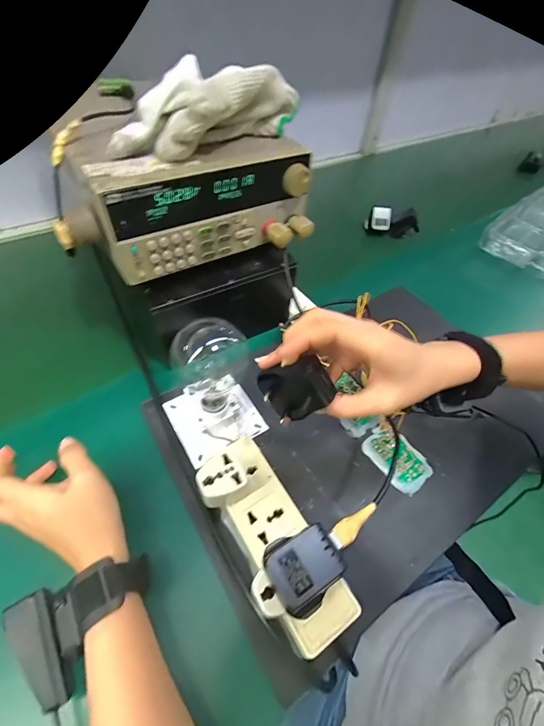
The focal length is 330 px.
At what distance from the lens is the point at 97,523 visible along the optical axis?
246 millimetres

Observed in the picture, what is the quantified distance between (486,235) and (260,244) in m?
0.487

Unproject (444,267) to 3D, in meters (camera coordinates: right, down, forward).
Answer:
(0.347, -0.191, 0.657)

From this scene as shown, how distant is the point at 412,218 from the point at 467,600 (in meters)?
0.592

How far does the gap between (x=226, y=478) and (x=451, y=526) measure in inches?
8.90

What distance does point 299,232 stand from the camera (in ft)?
1.171

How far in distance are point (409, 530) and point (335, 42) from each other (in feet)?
4.035

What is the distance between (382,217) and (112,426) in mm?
598

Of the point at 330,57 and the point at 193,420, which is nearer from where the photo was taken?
the point at 193,420

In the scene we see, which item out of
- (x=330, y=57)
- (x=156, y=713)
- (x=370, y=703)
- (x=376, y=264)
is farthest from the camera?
(x=330, y=57)

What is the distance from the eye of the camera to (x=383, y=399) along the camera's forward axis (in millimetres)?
236

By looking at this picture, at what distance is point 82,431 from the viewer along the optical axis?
43.6cm

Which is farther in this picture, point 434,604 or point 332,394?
point 434,604

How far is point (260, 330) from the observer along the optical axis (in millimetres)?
498

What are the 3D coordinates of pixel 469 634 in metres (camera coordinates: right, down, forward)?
(0.189, 0.260, 0.313)

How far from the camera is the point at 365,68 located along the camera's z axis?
85.8 cm

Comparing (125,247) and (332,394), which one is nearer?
(332,394)

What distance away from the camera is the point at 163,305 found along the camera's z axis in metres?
0.334

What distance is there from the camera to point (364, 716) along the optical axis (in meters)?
0.333

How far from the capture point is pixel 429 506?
1.079 feet

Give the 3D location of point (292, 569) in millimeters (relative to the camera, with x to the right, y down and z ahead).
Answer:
(13, 135, 214)

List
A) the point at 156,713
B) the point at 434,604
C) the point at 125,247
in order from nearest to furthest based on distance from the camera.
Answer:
the point at 156,713
the point at 125,247
the point at 434,604

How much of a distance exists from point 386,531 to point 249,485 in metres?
0.139
